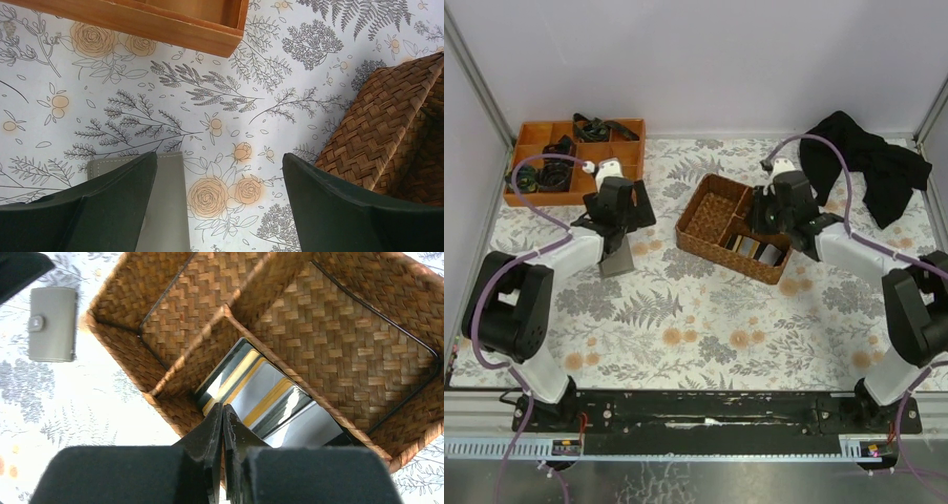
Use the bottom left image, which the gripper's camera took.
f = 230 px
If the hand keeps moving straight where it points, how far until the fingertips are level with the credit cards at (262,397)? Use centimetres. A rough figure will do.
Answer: About 5 cm.
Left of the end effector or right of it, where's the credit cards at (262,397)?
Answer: I'd say right.
